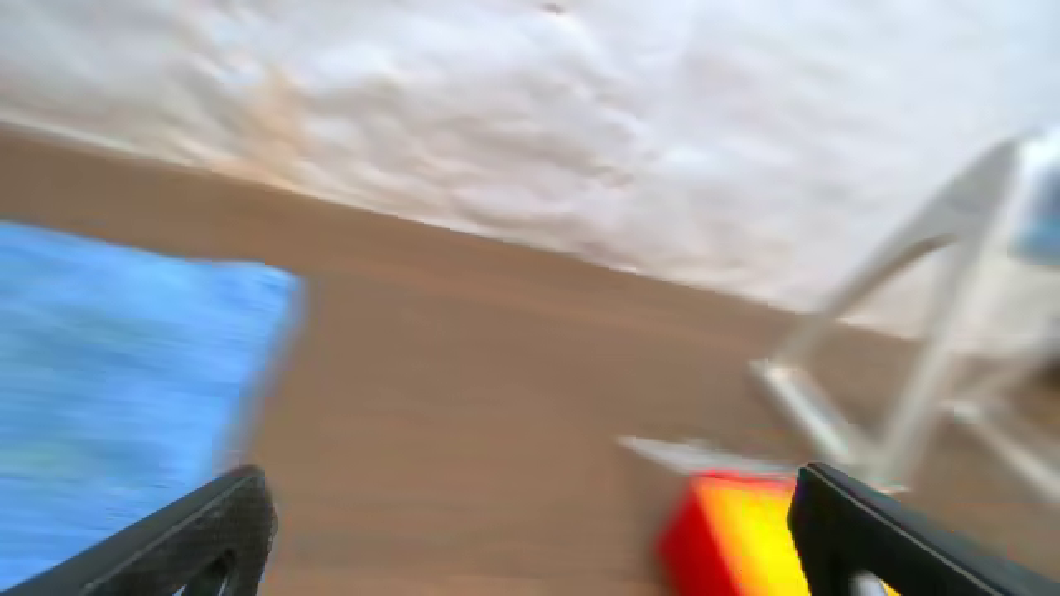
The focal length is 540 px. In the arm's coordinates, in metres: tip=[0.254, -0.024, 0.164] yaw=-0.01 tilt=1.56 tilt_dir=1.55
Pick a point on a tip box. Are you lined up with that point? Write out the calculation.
Tip box: at (747, 538)
Going straight down, the gripper lands: below the picture
Gap right in the picture ≈ 0.152 m
Gap up in the picture ≈ 0.124 m
Picture right, in the arm's axes = (cos(yaw), sin(yaw)) = (cos(-0.01), sin(-0.01)) = (1.000, -0.010)
Picture up, in the arm's axes = (-sin(yaw), cos(yaw)) = (0.010, 1.000)
Move = gap right × picture right + gap up × picture up = 0.152 × (1.000, -0.010) + 0.124 × (0.010, 1.000) = (0.153, 0.122) m
Target = tip + move = (0.254, -0.024) + (0.153, 0.122) = (0.407, 0.098) m
Length of the move = √(0.153² + 0.122²) = 0.196 m
Lined up (within 0.02 m)? 0.196 ≥ 0.02, so no
